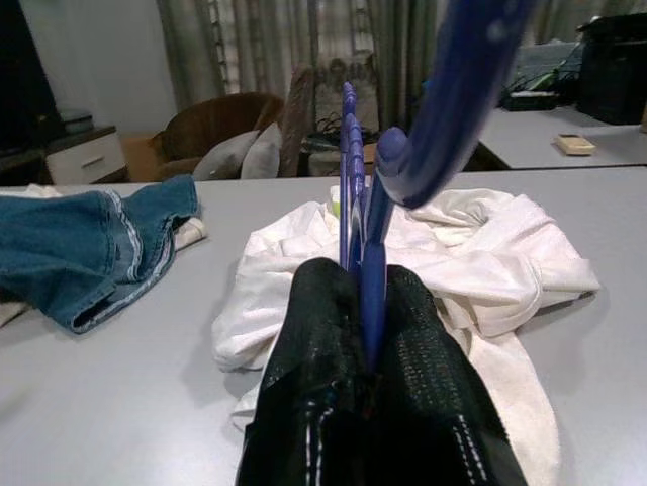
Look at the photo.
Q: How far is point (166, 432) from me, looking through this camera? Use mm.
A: 285
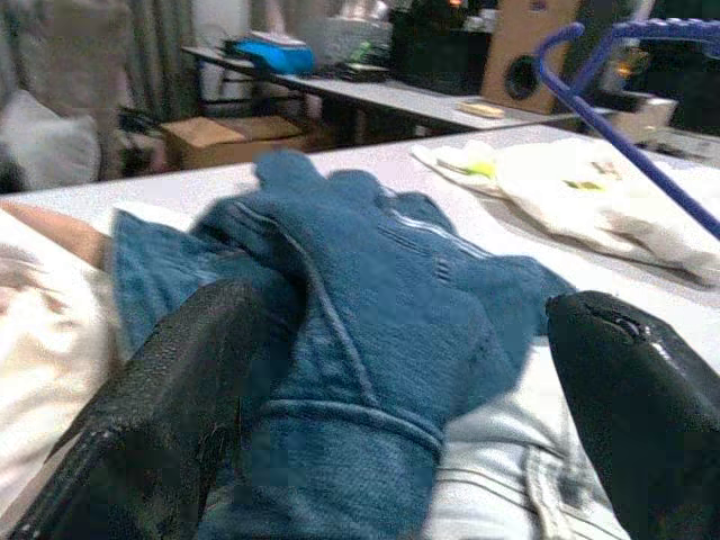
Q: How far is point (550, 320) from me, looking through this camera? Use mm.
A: 98
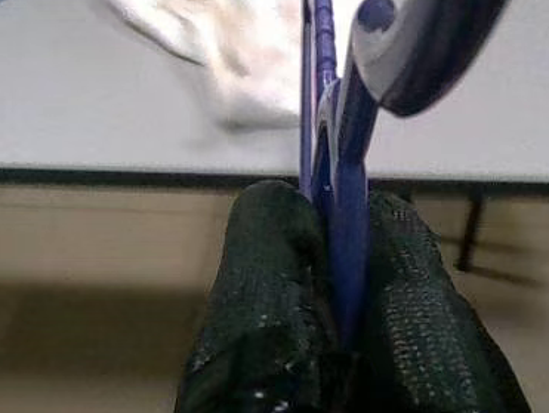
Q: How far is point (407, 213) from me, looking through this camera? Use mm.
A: 78
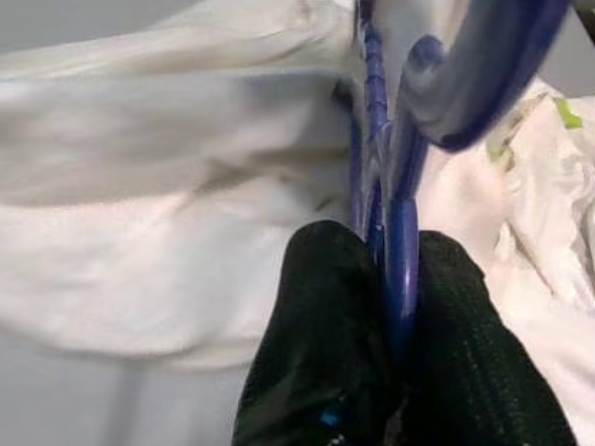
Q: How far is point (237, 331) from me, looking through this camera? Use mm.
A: 215
